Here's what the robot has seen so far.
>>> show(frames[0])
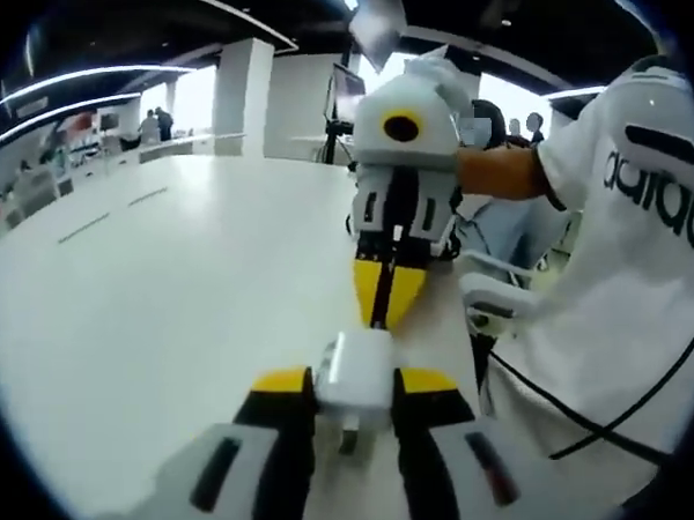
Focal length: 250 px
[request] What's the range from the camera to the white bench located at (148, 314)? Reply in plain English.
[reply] Seen from the camera, the white bench located at (148, 314) lies at a depth of 5.7 inches.
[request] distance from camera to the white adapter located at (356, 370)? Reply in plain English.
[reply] Along the camera's viewing axis, the white adapter located at (356, 370) is 3.9 inches out.
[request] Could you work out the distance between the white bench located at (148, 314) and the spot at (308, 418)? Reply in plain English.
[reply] The distance separating the white bench located at (148, 314) and the spot at (308, 418) is roughly 6.3 inches.
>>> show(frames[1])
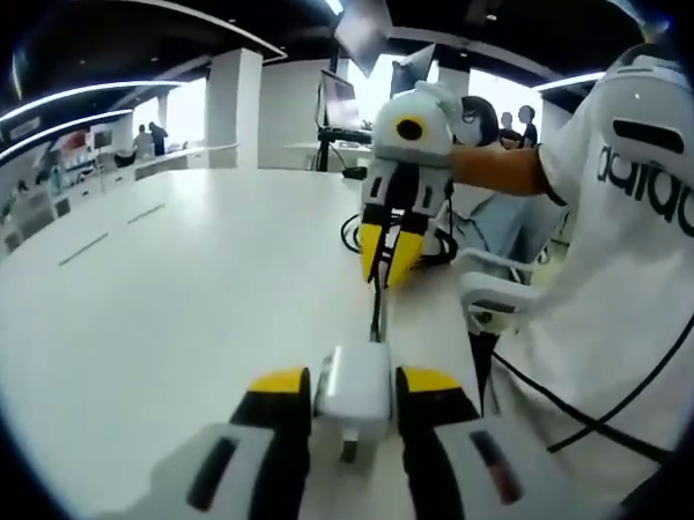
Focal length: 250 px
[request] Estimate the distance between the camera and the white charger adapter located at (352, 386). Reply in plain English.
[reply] The estimated depth of the white charger adapter located at (352, 386) from the camera is 3.8 inches.
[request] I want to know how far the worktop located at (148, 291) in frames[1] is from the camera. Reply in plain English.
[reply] The worktop located at (148, 291) in frames[1] sits 7.5 inches from the camera.
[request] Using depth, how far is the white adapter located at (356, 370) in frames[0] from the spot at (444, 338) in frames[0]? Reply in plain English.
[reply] A string stretched from the white adapter located at (356, 370) in frames[0] to the spot at (444, 338) in frames[0] would measure 4.1 inches.
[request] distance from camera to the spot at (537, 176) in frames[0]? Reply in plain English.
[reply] The estimated depth of the spot at (537, 176) in frames[0] from the camera is 10.8 inches.
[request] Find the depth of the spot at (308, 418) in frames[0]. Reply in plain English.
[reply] The depth of the spot at (308, 418) in frames[0] is 3.0 inches.
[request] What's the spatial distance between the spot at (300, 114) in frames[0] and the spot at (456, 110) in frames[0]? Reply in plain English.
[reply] The distance of the spot at (300, 114) in frames[0] from the spot at (456, 110) in frames[0] is about 209.2 inches.
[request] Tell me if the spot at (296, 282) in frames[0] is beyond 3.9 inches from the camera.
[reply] yes
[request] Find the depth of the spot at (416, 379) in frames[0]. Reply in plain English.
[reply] The estimated depth of the spot at (416, 379) in frames[0] from the camera is 3.6 inches.
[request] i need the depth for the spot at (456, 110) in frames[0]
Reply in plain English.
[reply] The distance from the camera to the spot at (456, 110) in frames[0] is 5.4 inches.
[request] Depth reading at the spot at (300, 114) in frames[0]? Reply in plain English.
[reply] Relative to the camera, the spot at (300, 114) in frames[0] sits at a depth of 174.2 inches.
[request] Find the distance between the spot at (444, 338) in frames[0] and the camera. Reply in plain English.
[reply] The photo places the spot at (444, 338) in frames[0] at a depth of 6.7 inches.
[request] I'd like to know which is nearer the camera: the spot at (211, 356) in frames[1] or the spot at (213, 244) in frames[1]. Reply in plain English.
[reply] Of the two, the spot at (211, 356) in frames[1] and the spot at (213, 244) in frames[1], the one nearest the camera is the spot at (211, 356) in frames[1].
